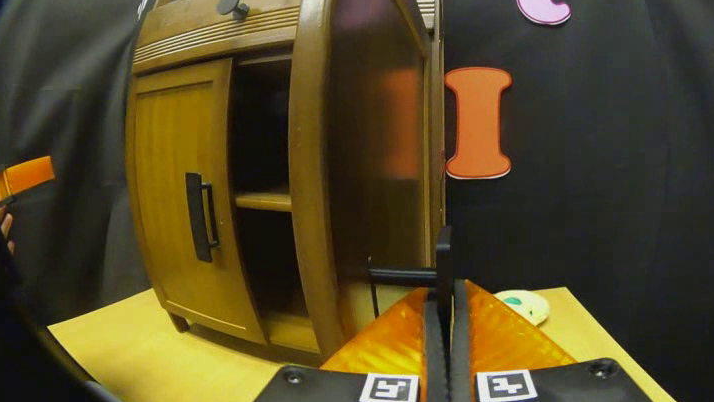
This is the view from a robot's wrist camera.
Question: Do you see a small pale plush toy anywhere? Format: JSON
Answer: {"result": true}

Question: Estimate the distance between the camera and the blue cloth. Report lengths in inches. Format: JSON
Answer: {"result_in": null}

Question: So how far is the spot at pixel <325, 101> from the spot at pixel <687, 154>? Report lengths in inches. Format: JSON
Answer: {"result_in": 30.6}

